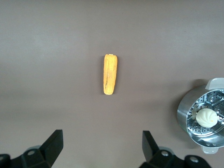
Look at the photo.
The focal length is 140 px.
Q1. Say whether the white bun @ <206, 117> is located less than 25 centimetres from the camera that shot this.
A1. nope

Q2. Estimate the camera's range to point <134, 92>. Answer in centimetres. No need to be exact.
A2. That's 56 centimetres.

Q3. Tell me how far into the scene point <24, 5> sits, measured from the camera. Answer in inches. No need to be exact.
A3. 20 inches.

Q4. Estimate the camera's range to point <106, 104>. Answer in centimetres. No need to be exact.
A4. 57 centimetres, roughly.

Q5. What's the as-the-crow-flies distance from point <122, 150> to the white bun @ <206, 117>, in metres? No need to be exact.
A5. The distance is about 0.38 metres.

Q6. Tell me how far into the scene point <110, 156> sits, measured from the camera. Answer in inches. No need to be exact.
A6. 24 inches, roughly.

